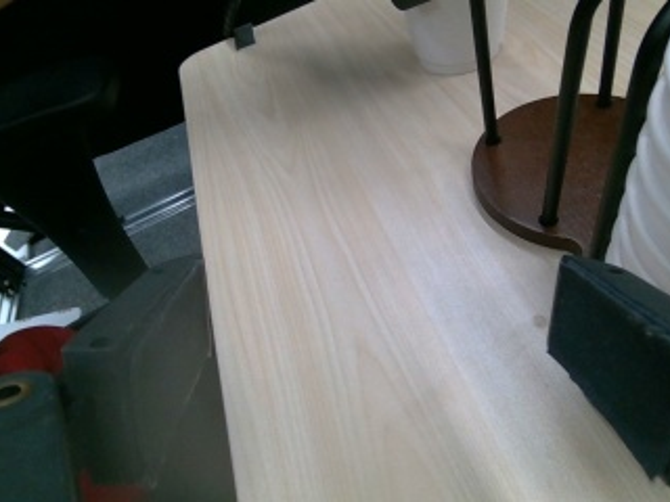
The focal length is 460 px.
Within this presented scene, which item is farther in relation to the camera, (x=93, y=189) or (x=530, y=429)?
(x=93, y=189)

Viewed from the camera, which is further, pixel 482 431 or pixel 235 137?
pixel 235 137

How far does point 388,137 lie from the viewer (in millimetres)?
305

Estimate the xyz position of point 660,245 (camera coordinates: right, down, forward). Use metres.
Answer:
(0.087, -0.001, 0.120)

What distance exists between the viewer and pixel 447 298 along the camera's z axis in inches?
8.71

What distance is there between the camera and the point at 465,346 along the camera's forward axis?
20.5 cm

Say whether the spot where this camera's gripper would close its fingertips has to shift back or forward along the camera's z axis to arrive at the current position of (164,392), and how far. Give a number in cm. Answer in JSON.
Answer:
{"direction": "back", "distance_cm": 3.6}

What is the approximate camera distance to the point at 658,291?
79 mm

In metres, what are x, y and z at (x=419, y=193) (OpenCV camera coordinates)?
(0.050, -0.034, 0.267)

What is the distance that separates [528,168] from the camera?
0.240 metres

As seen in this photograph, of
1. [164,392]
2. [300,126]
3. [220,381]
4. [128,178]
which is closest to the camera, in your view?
[164,392]

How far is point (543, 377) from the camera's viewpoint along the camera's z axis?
7.38 inches

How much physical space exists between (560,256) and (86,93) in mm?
357

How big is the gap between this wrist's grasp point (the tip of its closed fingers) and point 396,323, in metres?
0.115

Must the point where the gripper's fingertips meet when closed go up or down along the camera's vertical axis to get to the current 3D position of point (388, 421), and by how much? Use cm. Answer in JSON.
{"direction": "down", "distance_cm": 6.7}

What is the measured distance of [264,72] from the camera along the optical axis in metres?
0.409

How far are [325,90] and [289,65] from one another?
0.211 feet

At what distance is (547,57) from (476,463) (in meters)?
0.267

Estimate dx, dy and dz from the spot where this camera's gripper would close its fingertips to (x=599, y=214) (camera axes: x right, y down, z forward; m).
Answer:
(0.088, -0.020, 0.054)

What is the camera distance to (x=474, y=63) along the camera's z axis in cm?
31.7

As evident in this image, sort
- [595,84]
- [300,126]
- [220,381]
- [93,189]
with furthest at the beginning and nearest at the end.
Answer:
1. [93,189]
2. [300,126]
3. [595,84]
4. [220,381]

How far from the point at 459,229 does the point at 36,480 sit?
0.728 feet

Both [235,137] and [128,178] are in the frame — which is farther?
[128,178]

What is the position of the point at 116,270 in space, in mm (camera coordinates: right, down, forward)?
(-246, 22, 512)

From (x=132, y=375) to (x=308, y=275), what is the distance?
0.188 m

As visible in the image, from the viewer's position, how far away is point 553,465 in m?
0.168

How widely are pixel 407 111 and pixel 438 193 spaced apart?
0.083 metres
